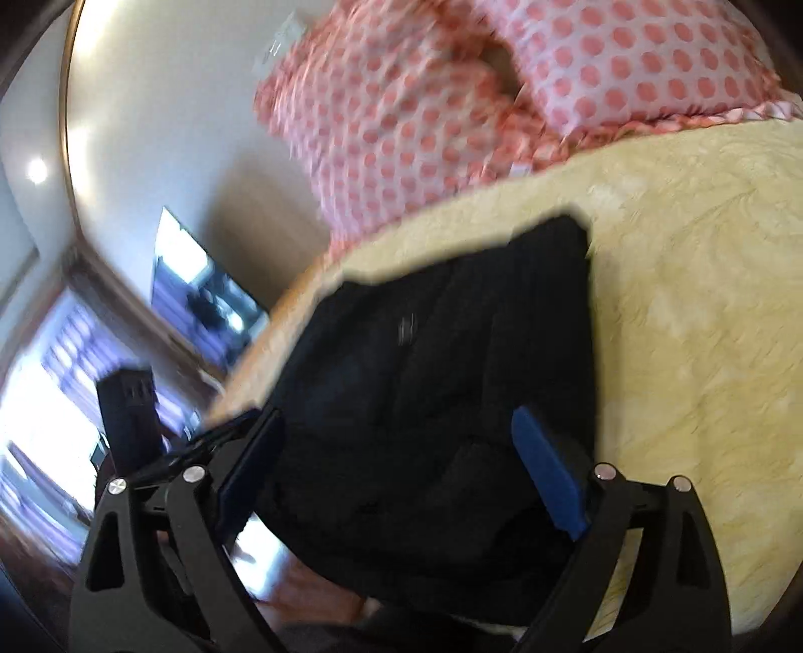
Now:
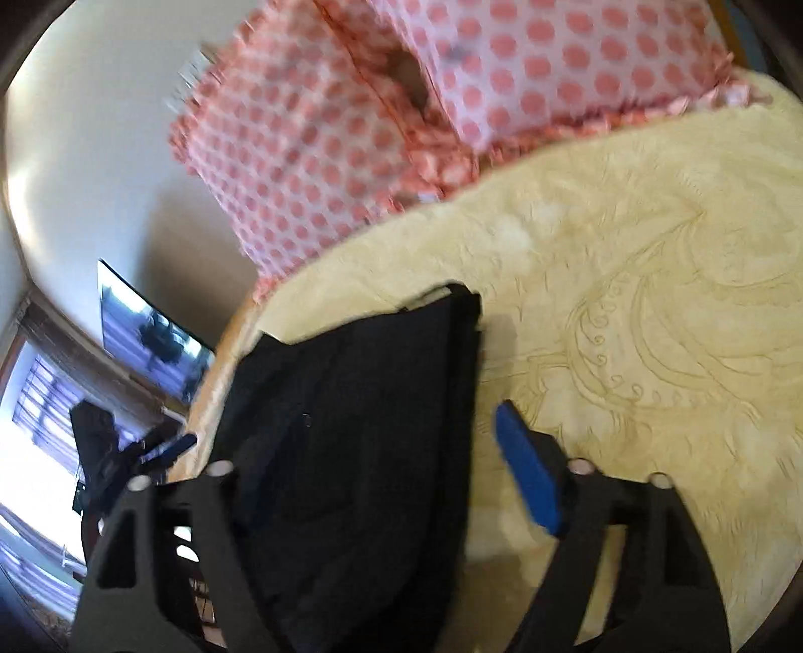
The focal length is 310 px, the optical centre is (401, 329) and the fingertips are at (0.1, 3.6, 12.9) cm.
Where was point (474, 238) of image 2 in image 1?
[569, 197]
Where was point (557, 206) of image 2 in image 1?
[641, 178]
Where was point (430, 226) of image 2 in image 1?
[524, 189]
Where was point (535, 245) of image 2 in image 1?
[626, 203]
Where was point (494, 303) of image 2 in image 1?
[595, 241]
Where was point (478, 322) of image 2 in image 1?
[587, 252]
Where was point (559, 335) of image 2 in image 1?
[654, 264]
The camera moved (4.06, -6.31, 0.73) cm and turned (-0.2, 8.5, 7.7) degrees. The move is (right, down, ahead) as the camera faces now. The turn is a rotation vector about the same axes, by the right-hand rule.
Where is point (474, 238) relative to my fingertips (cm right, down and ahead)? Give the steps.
In image 1: (569, 197)
Lens distortion: too large to triangulate
Estimated depth ≈ 25.2 cm
Right of the camera ≈ 6.3 cm
Down from the camera ≈ -7.7 cm
From the fingertips = (right, down, depth) - fingertips = (6.3, -7.7, 25.2) - (0.1, 3.6, 12.9) = (6.2, -11.3, 12.3) cm
Between the fingers? no
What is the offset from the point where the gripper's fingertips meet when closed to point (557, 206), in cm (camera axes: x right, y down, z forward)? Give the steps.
In image 1: (641, 178)
Lens distortion: too large to triangulate
Estimated depth ≈ 20.7 cm
Right of the camera ≈ 12.2 cm
Down from the camera ≈ -9.6 cm
From the fingertips = (right, down, depth) - fingertips = (12.2, -9.6, 20.7) - (0.1, 3.6, 12.9) = (12.1, -13.2, 7.8) cm
Between the fingers? no
